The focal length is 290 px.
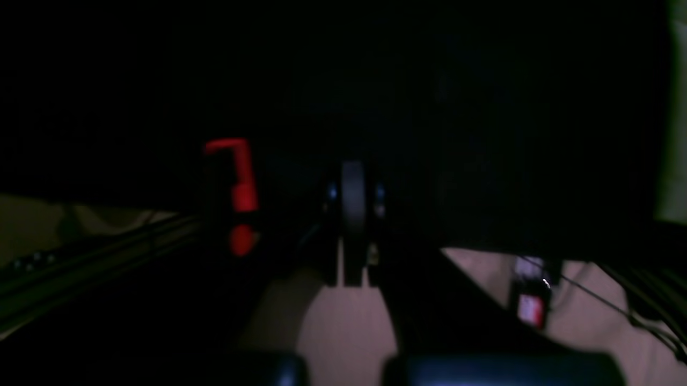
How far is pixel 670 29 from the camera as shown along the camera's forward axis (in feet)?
0.494

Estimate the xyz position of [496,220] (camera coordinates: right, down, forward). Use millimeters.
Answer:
(97, 16, 192)

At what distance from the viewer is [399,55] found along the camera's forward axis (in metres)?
0.190

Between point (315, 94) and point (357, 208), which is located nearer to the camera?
point (357, 208)

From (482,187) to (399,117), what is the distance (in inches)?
2.83

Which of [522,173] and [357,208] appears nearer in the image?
[357,208]

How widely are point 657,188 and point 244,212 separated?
10.42 inches

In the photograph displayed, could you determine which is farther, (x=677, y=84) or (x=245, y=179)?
(x=245, y=179)

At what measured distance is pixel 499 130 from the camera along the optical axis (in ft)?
0.598

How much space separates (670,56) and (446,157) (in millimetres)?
126

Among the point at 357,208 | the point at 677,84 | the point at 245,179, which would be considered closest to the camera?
the point at 357,208

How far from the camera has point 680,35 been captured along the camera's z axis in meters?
0.150

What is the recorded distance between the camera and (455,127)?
189mm

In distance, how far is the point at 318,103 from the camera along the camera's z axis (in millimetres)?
210

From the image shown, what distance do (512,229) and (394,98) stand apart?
0.116m

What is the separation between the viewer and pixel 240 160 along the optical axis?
0.755 ft

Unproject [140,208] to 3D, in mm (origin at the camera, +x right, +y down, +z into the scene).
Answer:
(-198, 12, 276)

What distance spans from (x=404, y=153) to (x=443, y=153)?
25mm

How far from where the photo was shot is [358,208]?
0.098 meters

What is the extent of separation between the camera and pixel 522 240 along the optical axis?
190mm

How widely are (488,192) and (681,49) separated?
4.81 inches

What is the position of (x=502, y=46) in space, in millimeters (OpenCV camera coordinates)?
(92, -89, 174)

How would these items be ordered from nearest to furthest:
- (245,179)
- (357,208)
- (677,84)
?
(357,208) < (677,84) < (245,179)
